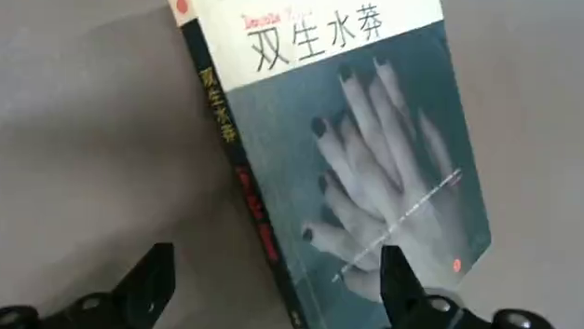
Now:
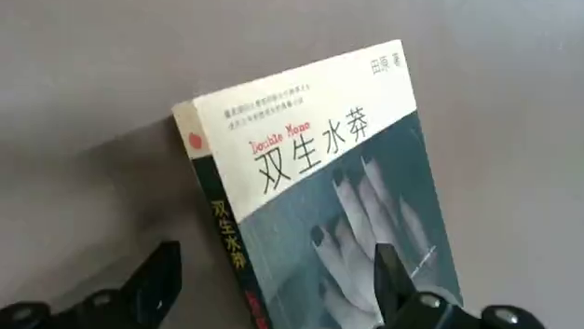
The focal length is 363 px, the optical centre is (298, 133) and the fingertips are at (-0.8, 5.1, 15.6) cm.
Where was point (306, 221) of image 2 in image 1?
[306, 109]
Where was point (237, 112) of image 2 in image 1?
out of view
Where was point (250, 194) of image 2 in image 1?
[240, 68]
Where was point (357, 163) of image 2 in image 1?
[368, 62]
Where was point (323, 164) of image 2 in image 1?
[327, 55]
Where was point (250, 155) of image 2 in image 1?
[242, 29]
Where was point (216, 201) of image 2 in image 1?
[204, 70]
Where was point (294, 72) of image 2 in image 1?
out of view
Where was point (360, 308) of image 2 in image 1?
[367, 211]
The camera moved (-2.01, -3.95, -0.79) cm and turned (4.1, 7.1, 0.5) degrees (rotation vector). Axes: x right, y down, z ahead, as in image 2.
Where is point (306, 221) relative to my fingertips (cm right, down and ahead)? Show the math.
Same point in image 1: (306, 109)
Lens distortion: small
With the camera's turn undone = (306, 109) rotated by (-4.1, -7.1, -0.5) degrees = (261, 135)
Disparity in y = 135 − 221 = -86 px
Pixels from centre = 135 − 133 = 2 px
Depth = (focal length × move down − pixels from centre × move ahead) ÷ disparity = (363 × (-3.95) − 2 × (-0.79)) ÷ (-86) = (-1433.85 − (-1.58)) ÷ (-86) = -1432.27 ÷ (-86) = 16.7 cm
Right of the camera = (x − centre x) × depth ÷ focal length = (306 − 298) × 16.7 ÷ 363 = 0.4 cm
Down from the camera = (y − centre y) × depth ÷ focal length = (221 − 133) × 16.7 ÷ 363 = 4.0 cm
Offset = (right, down, depth) − fingertips = (0.4, 4.0, 16.7) − (-0.8, 5.1, 15.6) = (1.2, -1.1, 1.1) cm
Would the fingertips close on that exact spot? maybe
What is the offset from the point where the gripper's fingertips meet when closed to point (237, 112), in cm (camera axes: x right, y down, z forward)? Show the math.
Same point in image 1: out of view, so can't triangulate
Depth by eye ≈ 14.5 cm
Right of the camera = (x − centre x) × depth ÷ focal length = (237 − 298) × 14.5 ÷ 363 = -2.4 cm
Down from the camera = (y − centre y) × depth ÷ focal length = (112 − 133) × 14.5 ÷ 363 = -0.8 cm
Offset = (right, down, depth) − fingertips = (-2.4, -0.8, 14.5) − (-0.8, 5.1, 15.6) = (-1.6, -5.9, -1.1) cm
Would the fingertips close on that exact spot? no
